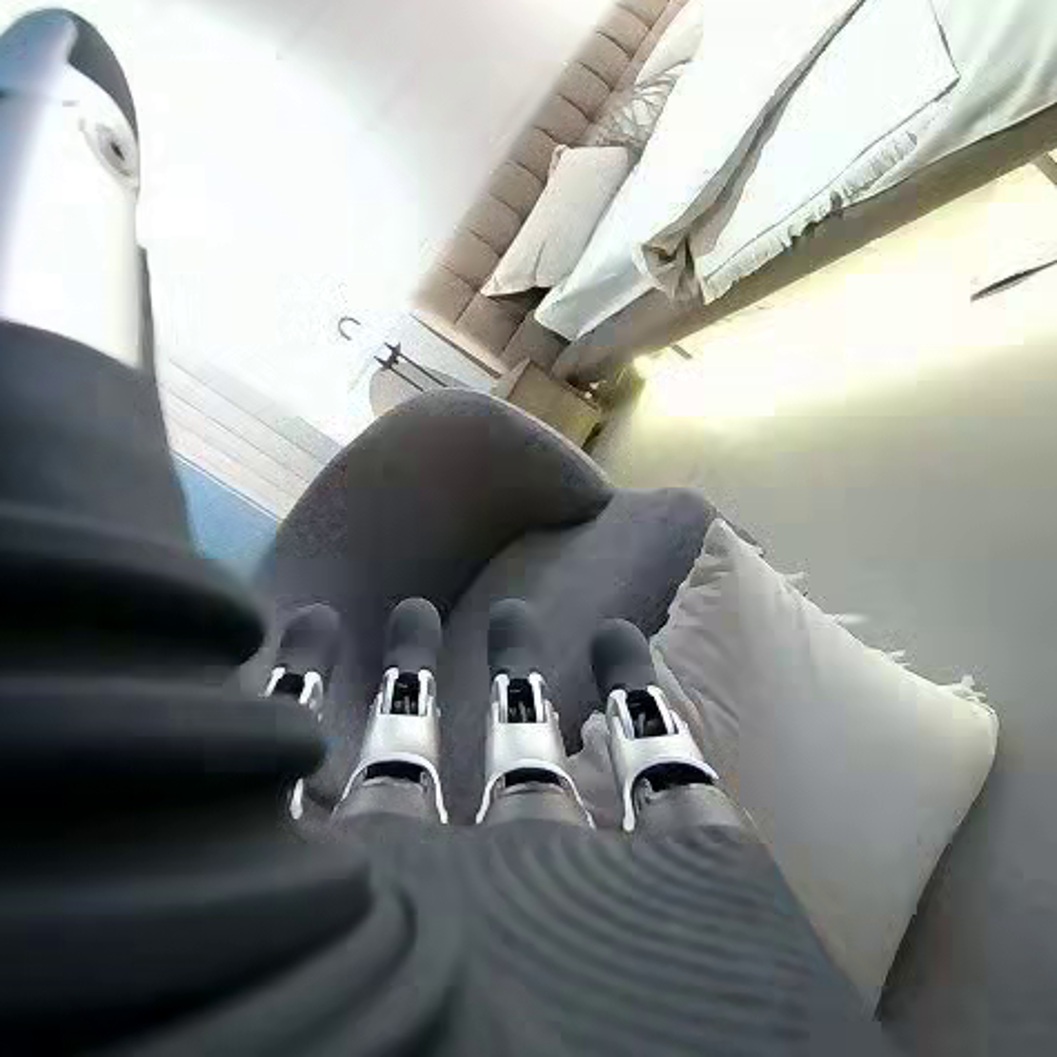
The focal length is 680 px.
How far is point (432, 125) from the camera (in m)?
2.777
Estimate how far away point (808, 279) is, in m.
1.543
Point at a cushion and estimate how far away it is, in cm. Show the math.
Pixel: (586, 176)
Opposite edges: (523, 291), (600, 147)
Apparent span = √((600 - 523)² + (291 - 147)²) = 163 px
Actual span ≈ 64.4 cm
Distance = focal length × actual span / apparent span = 680 × 64.4 / 163 = 268.7 cm
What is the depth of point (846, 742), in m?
0.733
